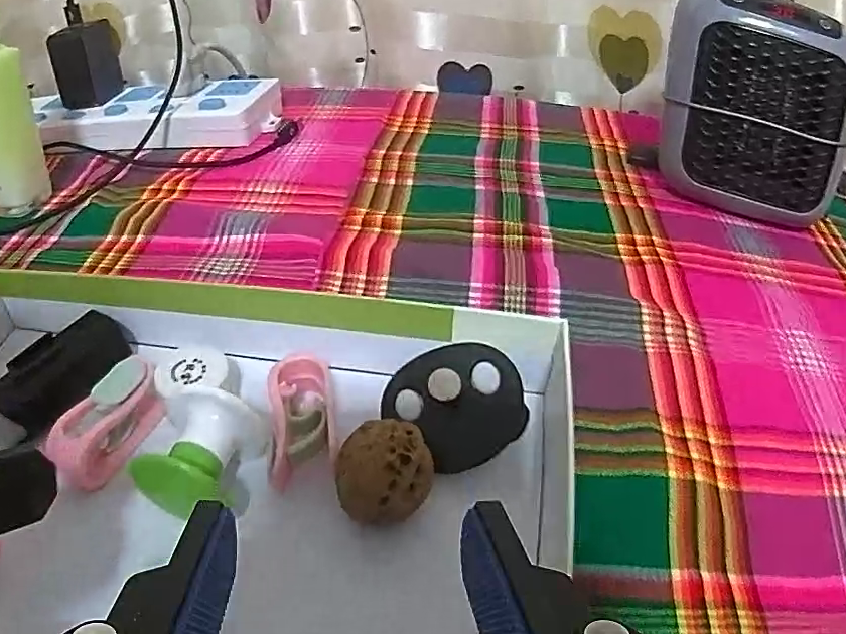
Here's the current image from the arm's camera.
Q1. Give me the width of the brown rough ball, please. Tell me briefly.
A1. That'd be about 2.7 centimetres.

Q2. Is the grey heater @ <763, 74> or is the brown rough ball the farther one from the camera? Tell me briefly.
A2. The grey heater is the more distant one.

